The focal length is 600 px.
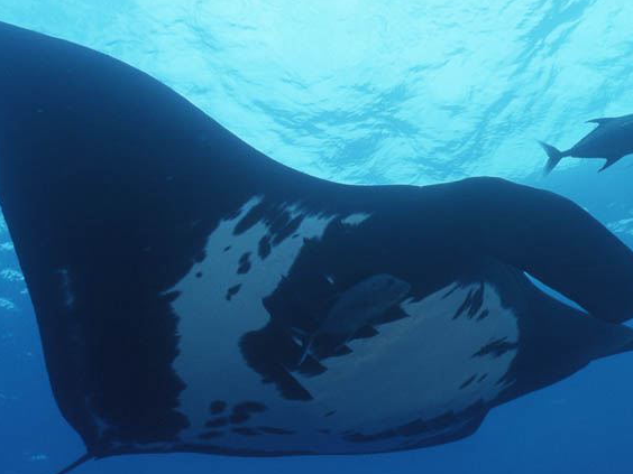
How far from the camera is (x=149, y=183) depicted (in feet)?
7.45

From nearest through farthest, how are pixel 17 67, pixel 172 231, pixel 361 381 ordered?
pixel 17 67
pixel 172 231
pixel 361 381

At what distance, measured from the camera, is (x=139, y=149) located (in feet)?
7.20

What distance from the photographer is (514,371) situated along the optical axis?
128 inches

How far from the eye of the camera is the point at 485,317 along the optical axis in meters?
2.81

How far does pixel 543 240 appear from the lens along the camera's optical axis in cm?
226

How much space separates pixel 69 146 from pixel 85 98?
0.20 m

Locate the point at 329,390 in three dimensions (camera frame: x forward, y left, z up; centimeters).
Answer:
(296, -6, -74)

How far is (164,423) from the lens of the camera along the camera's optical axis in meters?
3.02

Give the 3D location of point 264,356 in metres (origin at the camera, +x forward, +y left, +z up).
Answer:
(2.79, 0.24, -0.55)

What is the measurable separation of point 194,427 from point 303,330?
0.93 m

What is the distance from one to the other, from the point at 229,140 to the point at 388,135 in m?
13.2

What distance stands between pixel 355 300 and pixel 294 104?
1175 centimetres

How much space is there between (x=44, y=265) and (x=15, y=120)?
60 centimetres

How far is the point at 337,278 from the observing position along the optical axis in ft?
8.42

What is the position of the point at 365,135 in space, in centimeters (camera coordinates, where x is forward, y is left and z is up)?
(1489, -120, 253)

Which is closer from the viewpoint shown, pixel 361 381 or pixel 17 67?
pixel 17 67

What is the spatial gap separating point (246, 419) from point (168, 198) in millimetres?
1374

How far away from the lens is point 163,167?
223 cm

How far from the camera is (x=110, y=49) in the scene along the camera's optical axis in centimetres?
1197

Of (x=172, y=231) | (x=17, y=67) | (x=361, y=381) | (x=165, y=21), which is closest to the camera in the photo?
(x=17, y=67)

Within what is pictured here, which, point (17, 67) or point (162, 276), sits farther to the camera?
point (162, 276)
